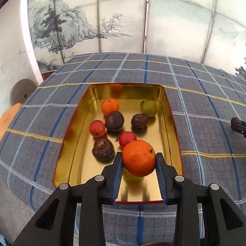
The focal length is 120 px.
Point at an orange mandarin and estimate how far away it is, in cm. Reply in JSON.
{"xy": [138, 157], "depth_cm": 9.8}
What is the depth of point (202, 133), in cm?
24.1
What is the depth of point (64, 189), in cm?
5.7
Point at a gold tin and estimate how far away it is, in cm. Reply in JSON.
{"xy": [75, 121], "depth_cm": 20.2}
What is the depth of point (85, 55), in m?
0.567
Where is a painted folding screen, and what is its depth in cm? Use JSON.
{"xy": [157, 21], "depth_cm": 61.7}
